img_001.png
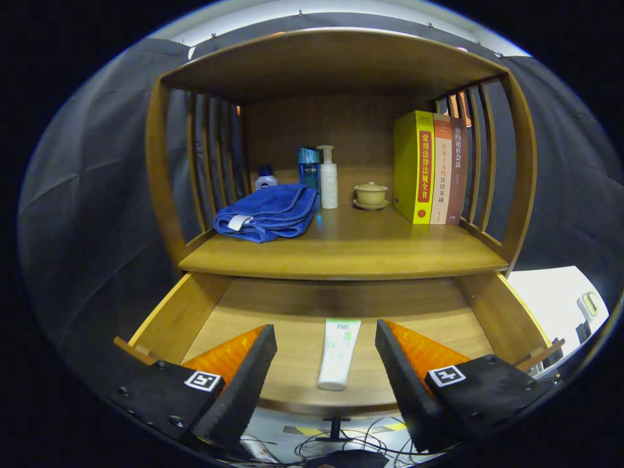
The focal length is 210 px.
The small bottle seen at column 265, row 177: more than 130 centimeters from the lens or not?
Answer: no
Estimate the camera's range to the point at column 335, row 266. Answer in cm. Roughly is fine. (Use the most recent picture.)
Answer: 28 centimeters
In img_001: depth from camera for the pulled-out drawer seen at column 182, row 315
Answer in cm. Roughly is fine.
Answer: 28 centimeters
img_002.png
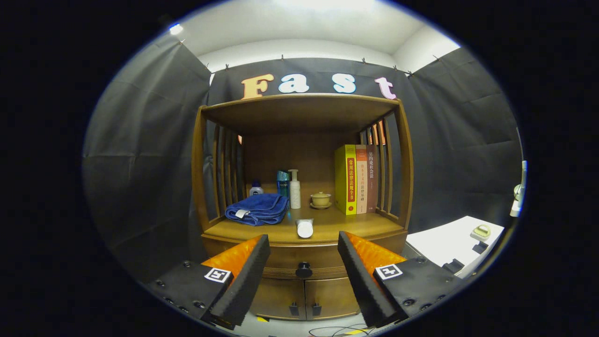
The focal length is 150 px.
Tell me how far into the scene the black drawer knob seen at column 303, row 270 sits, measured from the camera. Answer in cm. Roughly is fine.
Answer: 27 centimeters
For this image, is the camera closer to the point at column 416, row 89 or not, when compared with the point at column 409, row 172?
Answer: no
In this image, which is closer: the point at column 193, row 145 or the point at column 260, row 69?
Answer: the point at column 193, row 145
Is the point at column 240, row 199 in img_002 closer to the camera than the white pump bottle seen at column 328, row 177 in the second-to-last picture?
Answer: no
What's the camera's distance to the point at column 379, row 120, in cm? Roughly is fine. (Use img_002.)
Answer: 48 centimeters
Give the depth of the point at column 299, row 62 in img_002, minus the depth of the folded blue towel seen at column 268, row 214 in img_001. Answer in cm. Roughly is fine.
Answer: 54 centimeters
